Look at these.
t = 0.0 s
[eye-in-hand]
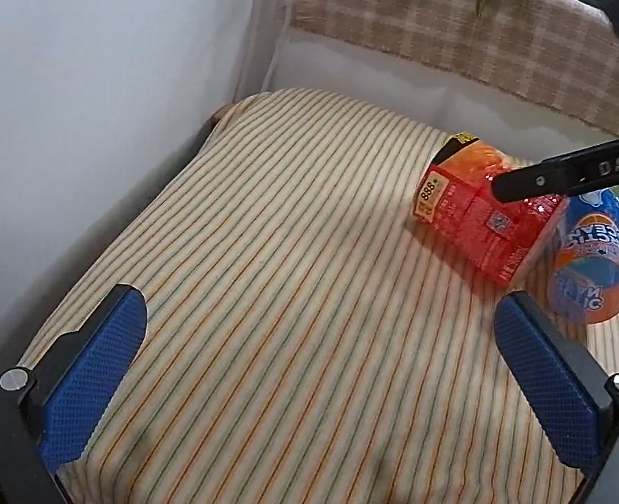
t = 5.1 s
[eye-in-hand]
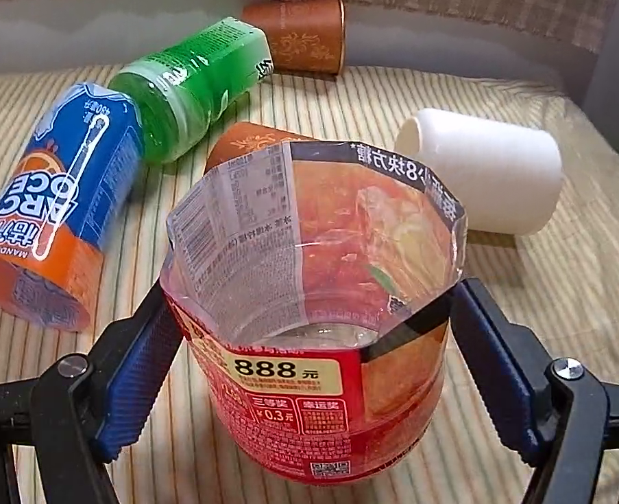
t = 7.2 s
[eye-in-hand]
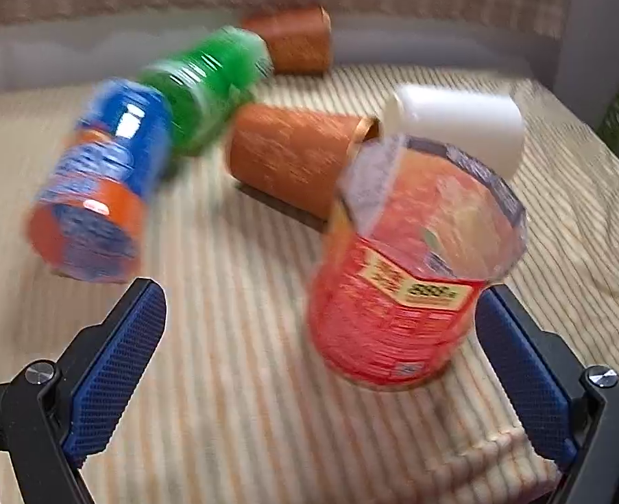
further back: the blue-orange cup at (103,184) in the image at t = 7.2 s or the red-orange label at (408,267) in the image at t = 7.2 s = blue-orange cup
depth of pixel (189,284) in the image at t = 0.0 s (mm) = 259
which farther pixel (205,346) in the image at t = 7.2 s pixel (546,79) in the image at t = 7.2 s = pixel (546,79) in the image at t = 7.2 s
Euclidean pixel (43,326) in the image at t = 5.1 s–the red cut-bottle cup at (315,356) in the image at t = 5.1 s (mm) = 166
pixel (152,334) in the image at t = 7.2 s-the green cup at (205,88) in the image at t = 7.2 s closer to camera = pixel (152,334) in the image at t = 7.2 s
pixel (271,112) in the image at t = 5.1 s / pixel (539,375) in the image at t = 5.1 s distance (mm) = 282
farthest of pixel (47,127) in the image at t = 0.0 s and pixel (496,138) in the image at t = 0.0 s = pixel (496,138) in the image at t = 0.0 s
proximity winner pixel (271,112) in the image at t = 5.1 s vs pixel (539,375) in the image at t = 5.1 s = pixel (539,375) in the image at t = 5.1 s
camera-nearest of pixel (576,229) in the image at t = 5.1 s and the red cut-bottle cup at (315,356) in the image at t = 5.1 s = red cut-bottle cup at (315,356) in the image at t = 5.1 s
